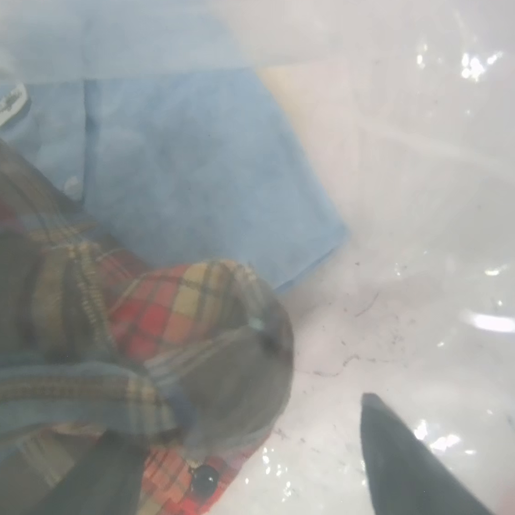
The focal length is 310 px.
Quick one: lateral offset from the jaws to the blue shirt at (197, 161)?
1.2 inches to the left.
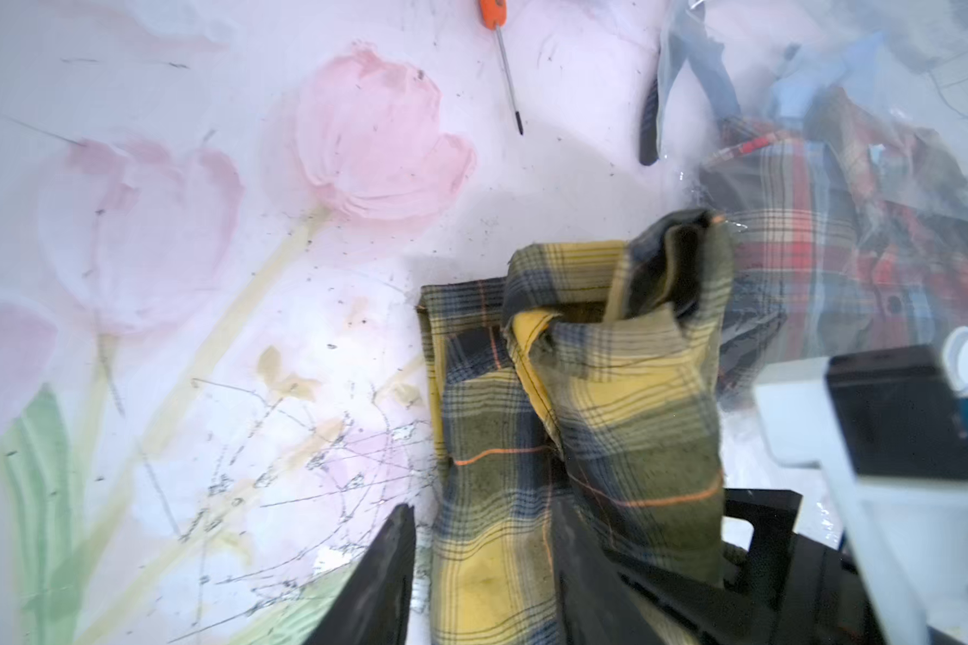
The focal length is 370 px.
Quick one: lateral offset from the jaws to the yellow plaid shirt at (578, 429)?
1.5 inches to the right.
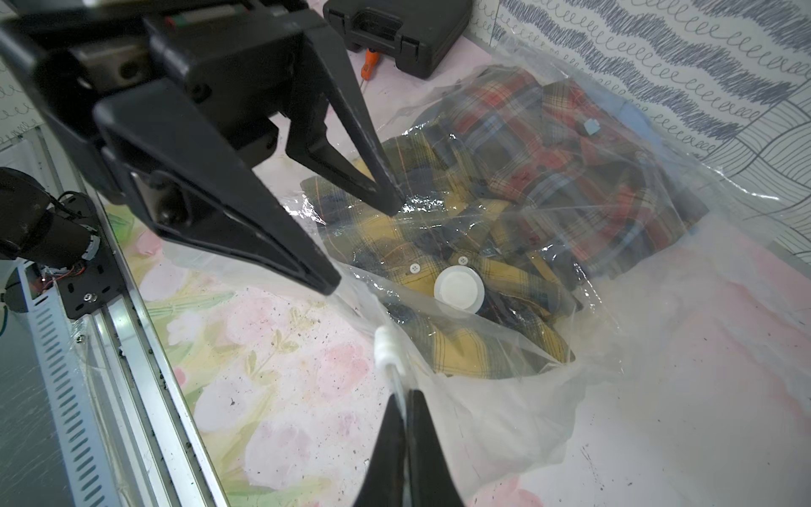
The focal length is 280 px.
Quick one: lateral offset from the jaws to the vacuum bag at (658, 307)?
12.9 inches to the right.
